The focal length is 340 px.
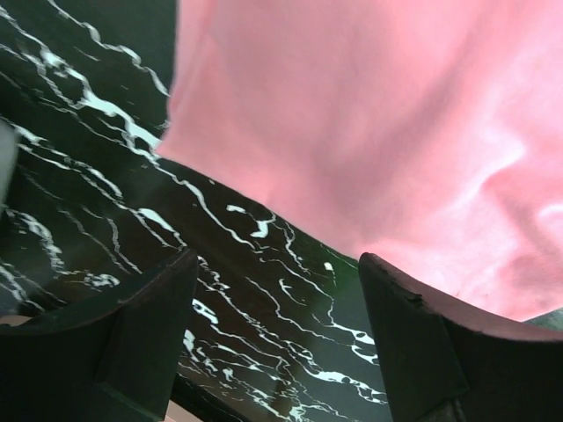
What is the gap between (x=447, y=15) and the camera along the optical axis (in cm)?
12.7

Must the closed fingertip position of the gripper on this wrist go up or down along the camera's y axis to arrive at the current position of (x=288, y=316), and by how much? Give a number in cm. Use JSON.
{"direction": "down", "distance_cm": 5.7}

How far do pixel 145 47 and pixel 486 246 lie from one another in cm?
20.1

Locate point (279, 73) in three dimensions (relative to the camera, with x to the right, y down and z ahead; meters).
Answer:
(-0.002, -0.065, 0.157)

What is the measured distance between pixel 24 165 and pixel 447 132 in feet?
0.904

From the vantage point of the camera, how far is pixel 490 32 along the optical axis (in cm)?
12.7

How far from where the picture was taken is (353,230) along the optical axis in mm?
195

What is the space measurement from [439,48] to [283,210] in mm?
111

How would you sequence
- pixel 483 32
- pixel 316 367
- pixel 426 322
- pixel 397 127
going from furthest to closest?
pixel 316 367
pixel 397 127
pixel 483 32
pixel 426 322

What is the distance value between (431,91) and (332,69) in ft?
0.141

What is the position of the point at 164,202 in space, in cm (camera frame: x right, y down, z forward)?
(-7.8, -0.8, 22.5)

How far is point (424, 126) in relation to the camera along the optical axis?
0.153 m

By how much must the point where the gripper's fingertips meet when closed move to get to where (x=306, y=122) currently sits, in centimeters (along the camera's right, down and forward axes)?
(1.3, -6.3, 1.6)

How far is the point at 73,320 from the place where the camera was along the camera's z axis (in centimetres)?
7.0

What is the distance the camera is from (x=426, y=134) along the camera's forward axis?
15.4cm

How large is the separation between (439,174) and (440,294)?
0.283 ft

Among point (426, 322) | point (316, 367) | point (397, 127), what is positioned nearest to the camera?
point (426, 322)

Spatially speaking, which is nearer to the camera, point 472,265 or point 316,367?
point 472,265

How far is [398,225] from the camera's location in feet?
0.605

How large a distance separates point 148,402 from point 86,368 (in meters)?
0.038

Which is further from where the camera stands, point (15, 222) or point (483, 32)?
point (15, 222)

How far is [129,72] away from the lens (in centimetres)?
18.0

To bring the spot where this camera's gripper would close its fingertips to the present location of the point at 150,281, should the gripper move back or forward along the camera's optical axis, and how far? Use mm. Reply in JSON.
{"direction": "back", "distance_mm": 48}

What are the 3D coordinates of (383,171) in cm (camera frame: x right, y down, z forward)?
(5.0, -2.1, 16.9)

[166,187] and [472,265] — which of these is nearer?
[472,265]

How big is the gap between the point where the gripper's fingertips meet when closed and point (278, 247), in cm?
7.0

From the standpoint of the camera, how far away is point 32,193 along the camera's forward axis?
25.9 centimetres
